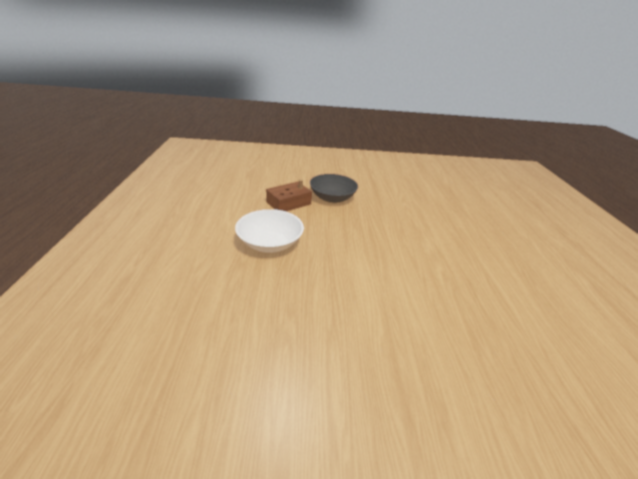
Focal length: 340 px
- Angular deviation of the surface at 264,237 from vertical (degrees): 89
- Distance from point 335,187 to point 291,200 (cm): 14.4
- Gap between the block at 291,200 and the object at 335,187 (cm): 0.7
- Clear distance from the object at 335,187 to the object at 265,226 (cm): 11.1
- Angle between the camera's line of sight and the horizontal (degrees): 35
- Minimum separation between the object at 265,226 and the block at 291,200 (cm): 4.6
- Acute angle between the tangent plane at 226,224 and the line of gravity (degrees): 90
